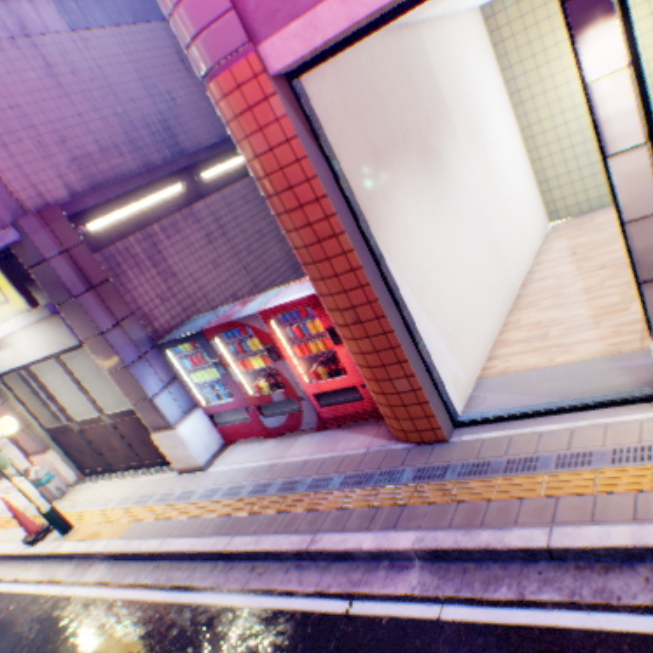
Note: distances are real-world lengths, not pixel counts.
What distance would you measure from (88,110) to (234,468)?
5.95 m

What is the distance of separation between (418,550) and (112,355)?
574cm

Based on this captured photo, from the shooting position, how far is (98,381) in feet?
42.5

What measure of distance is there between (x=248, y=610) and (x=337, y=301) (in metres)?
3.51

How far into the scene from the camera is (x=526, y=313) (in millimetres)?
8718

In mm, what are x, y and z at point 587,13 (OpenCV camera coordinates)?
(1890, -2222, 4034)

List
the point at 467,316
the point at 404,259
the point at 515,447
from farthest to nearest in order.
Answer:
the point at 467,316 > the point at 404,259 > the point at 515,447

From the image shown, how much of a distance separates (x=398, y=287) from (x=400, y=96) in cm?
272

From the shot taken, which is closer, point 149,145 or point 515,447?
point 515,447

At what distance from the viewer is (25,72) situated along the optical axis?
29.7 feet

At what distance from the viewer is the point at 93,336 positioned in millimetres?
8872

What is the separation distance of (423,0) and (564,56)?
24.1ft

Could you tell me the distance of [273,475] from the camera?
316 inches

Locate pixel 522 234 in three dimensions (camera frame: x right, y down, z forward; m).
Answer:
(3.78, -1.71, 10.46)

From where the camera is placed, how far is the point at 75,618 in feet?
25.0

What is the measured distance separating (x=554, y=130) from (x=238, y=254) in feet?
22.2

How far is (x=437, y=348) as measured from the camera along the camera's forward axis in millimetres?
6838

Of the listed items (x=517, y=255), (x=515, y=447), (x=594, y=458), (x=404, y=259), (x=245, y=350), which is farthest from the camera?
(x=517, y=255)

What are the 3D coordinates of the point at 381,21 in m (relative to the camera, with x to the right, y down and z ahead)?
(0.51, -2.51, 4.96)

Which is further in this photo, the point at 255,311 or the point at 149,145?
the point at 149,145

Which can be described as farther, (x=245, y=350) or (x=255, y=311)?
(x=245, y=350)

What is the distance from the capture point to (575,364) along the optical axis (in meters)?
6.66

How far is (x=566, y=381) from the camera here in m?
6.42
